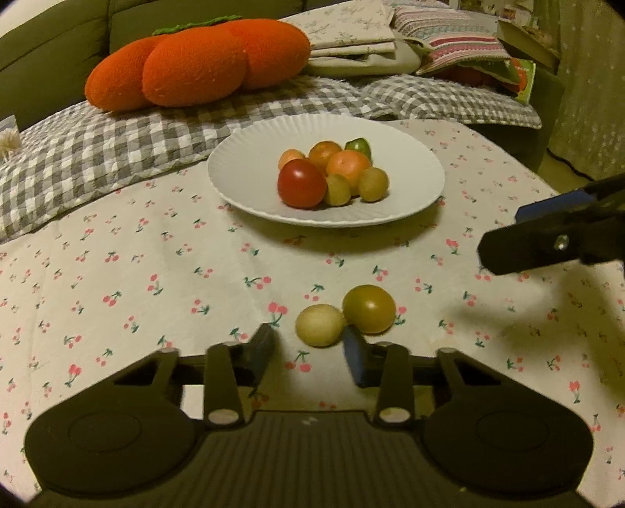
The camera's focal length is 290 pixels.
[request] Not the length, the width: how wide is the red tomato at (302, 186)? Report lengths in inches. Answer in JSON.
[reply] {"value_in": 1.4}
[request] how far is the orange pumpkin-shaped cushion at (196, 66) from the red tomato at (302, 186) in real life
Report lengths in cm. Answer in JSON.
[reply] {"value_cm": 20.9}
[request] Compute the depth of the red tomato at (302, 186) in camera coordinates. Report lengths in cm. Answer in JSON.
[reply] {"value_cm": 20.6}
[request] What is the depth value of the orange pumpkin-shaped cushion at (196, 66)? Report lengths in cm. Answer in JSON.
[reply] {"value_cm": 25.2}
